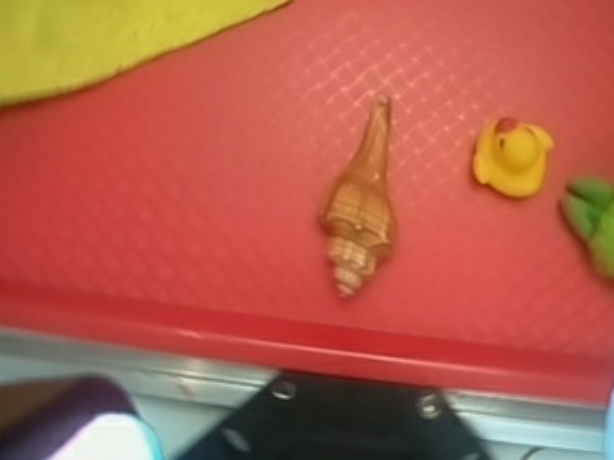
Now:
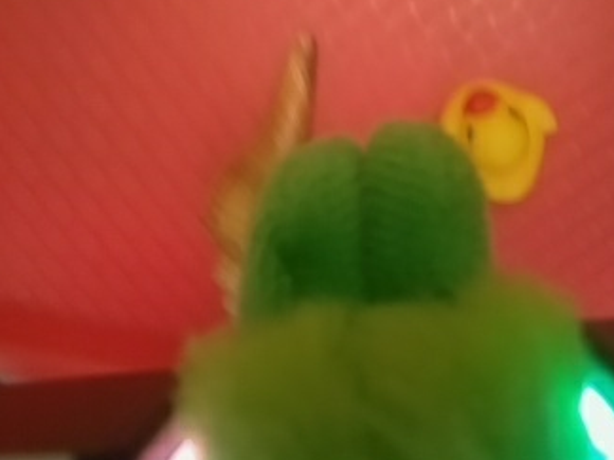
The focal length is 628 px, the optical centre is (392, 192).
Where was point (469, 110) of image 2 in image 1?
[498, 131]
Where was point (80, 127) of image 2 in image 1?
[222, 162]
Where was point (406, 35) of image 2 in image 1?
[448, 95]
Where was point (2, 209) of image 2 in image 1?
[156, 224]
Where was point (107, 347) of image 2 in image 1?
[233, 327]
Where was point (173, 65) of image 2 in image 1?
[291, 118]
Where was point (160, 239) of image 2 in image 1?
[277, 241]
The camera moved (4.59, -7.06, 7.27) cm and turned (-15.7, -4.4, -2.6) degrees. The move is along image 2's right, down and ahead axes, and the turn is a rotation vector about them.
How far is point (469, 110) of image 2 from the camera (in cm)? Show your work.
In image 1: (498, 131)
Lens distortion: small
With the camera's turn undone = (498, 131) rotated by (15.7, 4.4, 2.6) degrees = (565, -48)
Parallax in y = -48 - 110 = -158 px
Pixels from centre = -48 - 192 = -240 px
Depth = (focal length * move down - pixels from centre * move ahead) / parallax = (628 * (-7.06) - (-240) * 7.27) / (-158) = (-4433.68 - (-1744.8)) / (-158) = -2688.88 / (-158) = 17.0 cm
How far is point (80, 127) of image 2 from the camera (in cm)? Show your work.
In image 1: (222, 162)
Lens distortion: small
With the camera's turn undone = (222, 162) rotated by (15.7, 4.4, 2.6) degrees = (271, -22)
Parallax in x = 271 - 80 = 191 px
Pixels from centre = 271 - 392 = -121 px
Depth = (focal length * move right - pixels from centre * move ahead) / parallax = (628 * 4.59 - (-121) * 7.27) / 191 = (2882.52 - (-879.67)) / 191 = 3762.19 / 191 = 19.7 cm
